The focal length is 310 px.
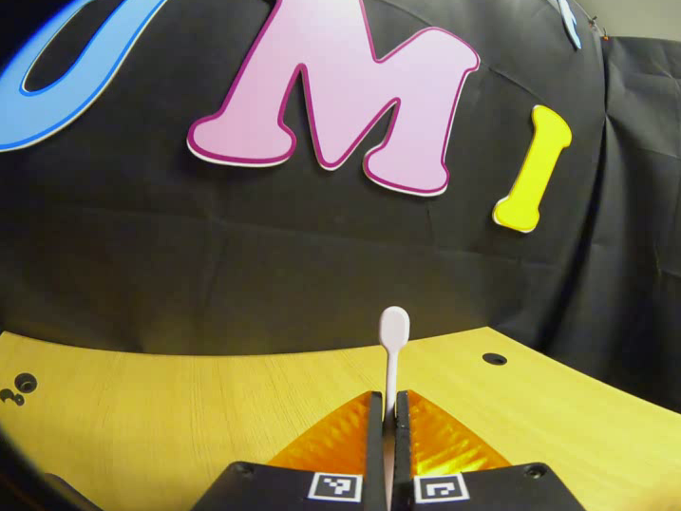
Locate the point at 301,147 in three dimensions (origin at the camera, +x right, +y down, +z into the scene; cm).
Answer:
(-4.9, -14.0, 33.1)

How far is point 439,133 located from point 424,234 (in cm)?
17.7

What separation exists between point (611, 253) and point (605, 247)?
0.093 feet

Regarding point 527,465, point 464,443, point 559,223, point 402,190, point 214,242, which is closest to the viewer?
point 527,465

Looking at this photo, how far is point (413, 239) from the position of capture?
45.2 cm

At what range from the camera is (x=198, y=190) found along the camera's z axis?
0.306 meters

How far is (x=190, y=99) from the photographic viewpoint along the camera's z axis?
25.5cm

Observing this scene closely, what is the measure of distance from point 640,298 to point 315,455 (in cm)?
103.6

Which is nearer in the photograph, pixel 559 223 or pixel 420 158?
pixel 420 158

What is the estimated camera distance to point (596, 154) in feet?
2.001

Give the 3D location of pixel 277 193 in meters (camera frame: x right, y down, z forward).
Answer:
(-0.075, -0.082, 0.345)

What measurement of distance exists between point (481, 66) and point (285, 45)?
1.034 ft

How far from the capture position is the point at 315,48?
274mm

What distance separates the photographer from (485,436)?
29.8 cm

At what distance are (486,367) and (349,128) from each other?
0.512m

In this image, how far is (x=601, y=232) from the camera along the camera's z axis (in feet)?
2.174

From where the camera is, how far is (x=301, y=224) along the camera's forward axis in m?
0.374

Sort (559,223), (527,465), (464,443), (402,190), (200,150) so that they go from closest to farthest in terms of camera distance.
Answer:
(527,465) < (464,443) < (200,150) < (402,190) < (559,223)

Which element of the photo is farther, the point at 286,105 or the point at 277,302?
the point at 277,302

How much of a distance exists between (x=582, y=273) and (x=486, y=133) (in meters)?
0.637

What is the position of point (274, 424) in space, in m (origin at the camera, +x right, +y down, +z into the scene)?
(-0.089, 0.225, 0.307)

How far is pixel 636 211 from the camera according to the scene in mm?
580

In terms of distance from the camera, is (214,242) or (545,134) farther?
(545,134)
